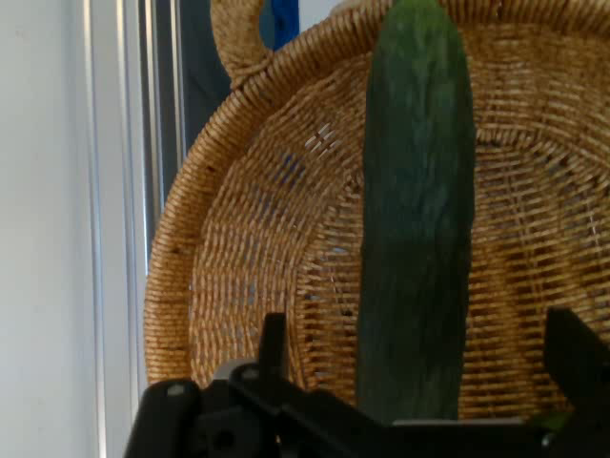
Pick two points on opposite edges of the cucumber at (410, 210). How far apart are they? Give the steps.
Actual size ~ 3.7 cm
Endpoints: (364, 209), (473, 213)
Apparent size = sqrt((473 - 364)**2 + (213 - 209)**2) = 109 px
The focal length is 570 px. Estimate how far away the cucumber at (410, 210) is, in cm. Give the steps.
Distance from the camera = focal length * actual size / apparent size = 570 * 3.7 / 109 = 19.3 cm
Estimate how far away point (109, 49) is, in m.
0.41
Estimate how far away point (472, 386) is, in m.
0.27
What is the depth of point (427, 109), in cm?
18.8
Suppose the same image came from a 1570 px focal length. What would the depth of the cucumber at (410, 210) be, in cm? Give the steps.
Distance from the camera = focal length * actual size / apparent size = 1570 * 3.7 / 109 = 53.3 cm
